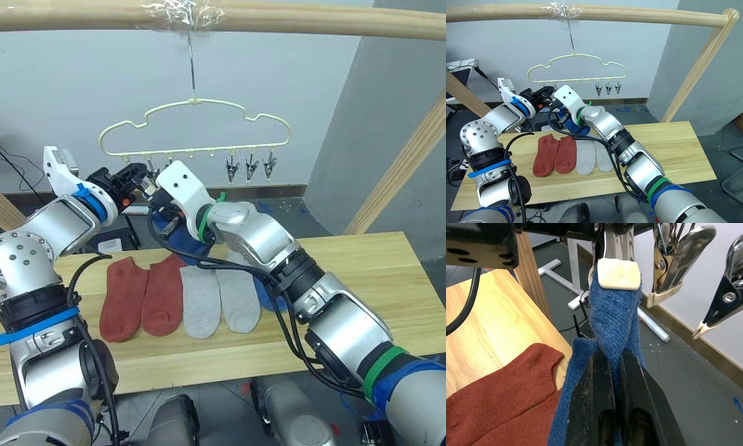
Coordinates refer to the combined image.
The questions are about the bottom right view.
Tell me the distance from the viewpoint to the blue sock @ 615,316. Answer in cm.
It's roughly 8.5 cm from the lens.

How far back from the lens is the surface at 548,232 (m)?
The surface at 548,232 sits about 0.098 m away.

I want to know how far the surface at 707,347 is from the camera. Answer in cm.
The surface at 707,347 sits about 97.5 cm away.

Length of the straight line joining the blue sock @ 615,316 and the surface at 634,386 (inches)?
About 1.3 in, straight-line.

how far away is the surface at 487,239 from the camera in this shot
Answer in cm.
It's roughly 6.4 cm from the lens.

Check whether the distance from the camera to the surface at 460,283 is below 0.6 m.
yes

